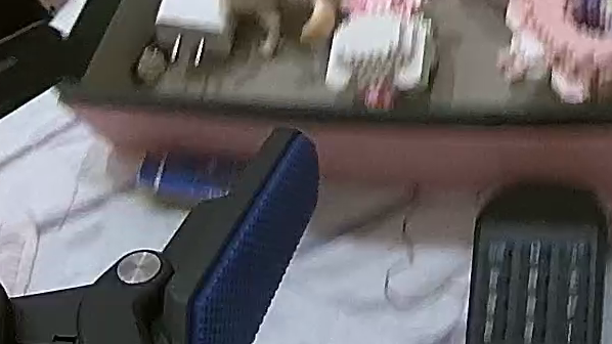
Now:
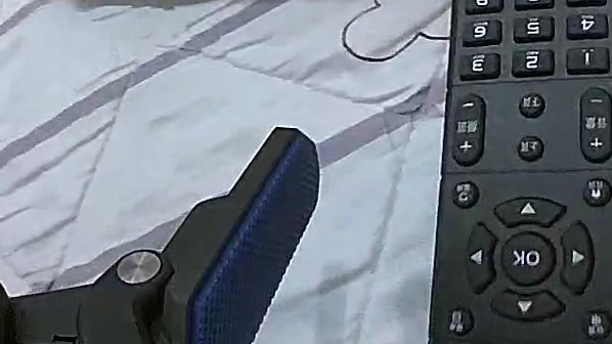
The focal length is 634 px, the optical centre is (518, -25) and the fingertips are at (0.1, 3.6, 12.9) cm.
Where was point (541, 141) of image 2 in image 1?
out of view
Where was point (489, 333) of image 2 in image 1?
out of view
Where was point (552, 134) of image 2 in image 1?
out of view
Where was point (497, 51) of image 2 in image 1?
[504, 318]
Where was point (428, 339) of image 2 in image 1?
out of view
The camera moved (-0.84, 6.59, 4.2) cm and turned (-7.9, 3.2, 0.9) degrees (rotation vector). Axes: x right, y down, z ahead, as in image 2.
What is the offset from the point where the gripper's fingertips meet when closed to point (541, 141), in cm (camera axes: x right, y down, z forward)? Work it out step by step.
Match in image 1: out of view, so can't triangulate
Estimated depth ~ 13.8 cm
Right of the camera = (x - centre x) * depth / focal length = (541 - 518) * 13.8 / 634 = 0.5 cm
Down from the camera = (y - centre y) * depth / focal length = (141 - (-25)) * 13.8 / 634 = 3.6 cm
From the fingertips = (right, down, depth) - fingertips = (0.5, 3.6, 13.8) - (0.1, 3.6, 12.9) = (0.4, 0.0, 0.9) cm
Between the fingers? maybe
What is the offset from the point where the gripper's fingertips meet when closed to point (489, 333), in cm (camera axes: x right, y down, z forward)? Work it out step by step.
Match in image 1: out of view, so can't triangulate
Estimated depth ~ 11.7 cm
Right of the camera ~ -0.6 cm
Down from the camera ~ 7.5 cm
From the fingertips = (right, down, depth) - fingertips = (-0.6, 7.5, 11.7) - (0.1, 3.6, 12.9) = (-0.7, 3.9, -1.2) cm
Between the fingers? no
